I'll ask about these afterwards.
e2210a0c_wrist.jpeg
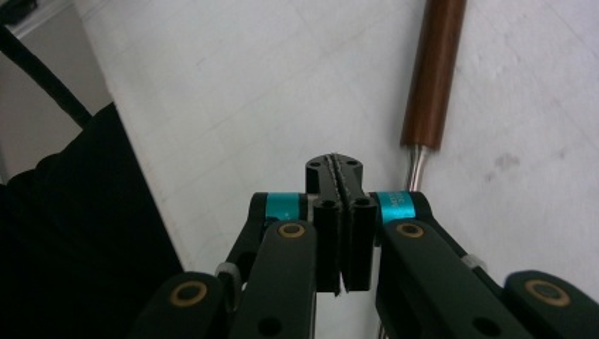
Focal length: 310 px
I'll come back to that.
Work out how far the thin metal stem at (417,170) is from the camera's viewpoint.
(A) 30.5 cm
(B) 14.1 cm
(B) 14.1 cm
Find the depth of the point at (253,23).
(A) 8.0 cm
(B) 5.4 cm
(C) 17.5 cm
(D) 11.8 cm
(C) 17.5 cm
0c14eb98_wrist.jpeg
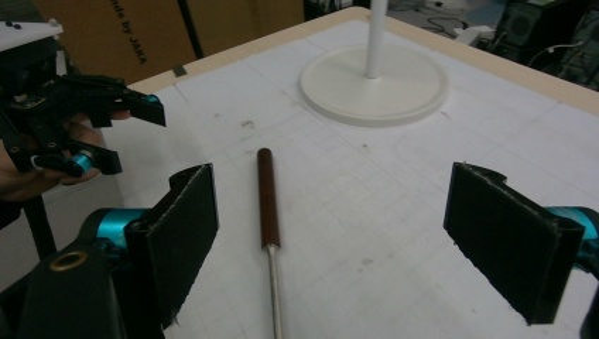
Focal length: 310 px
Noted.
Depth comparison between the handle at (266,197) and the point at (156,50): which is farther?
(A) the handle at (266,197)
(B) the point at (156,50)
(B) the point at (156,50)
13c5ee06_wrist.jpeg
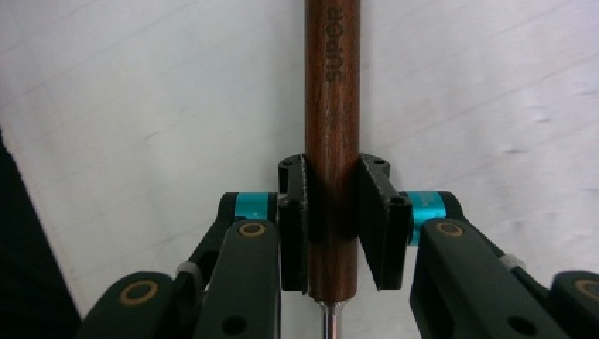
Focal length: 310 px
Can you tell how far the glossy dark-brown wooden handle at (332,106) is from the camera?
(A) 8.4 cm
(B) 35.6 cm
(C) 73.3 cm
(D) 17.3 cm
(A) 8.4 cm
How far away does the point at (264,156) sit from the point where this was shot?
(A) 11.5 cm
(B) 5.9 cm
(A) 11.5 cm
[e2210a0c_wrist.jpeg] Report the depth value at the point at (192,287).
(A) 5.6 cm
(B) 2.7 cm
(A) 5.6 cm
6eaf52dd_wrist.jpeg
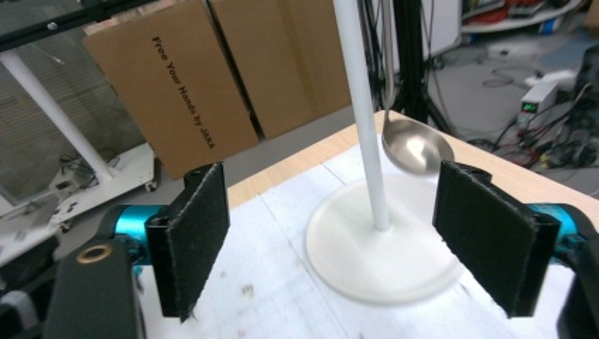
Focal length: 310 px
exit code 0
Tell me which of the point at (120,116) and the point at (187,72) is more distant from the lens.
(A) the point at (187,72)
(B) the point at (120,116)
(B) the point at (120,116)
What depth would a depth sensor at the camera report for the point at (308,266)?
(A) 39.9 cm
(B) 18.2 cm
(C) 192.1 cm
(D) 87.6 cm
(A) 39.9 cm
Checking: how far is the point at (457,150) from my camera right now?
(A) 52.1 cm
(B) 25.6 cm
(A) 52.1 cm
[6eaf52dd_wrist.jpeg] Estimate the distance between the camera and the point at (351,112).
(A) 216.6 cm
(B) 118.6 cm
(A) 216.6 cm
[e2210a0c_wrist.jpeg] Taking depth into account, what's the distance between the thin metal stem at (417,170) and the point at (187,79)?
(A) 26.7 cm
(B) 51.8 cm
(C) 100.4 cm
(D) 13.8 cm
(D) 13.8 cm
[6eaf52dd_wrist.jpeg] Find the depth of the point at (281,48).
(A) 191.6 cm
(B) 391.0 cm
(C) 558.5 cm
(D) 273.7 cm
(A) 191.6 cm
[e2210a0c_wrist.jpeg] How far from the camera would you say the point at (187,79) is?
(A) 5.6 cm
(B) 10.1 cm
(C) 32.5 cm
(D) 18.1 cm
(D) 18.1 cm
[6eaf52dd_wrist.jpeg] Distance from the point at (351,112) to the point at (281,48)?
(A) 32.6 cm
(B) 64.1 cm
(B) 64.1 cm
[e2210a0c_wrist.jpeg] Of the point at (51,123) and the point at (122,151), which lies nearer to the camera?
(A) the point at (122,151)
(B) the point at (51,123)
(A) the point at (122,151)
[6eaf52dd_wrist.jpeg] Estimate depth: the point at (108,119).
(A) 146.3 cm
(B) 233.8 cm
(B) 233.8 cm
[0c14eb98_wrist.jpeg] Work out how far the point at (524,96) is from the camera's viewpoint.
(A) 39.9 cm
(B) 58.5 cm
(A) 39.9 cm
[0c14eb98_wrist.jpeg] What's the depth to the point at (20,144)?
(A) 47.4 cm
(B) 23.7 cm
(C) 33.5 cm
(B) 23.7 cm
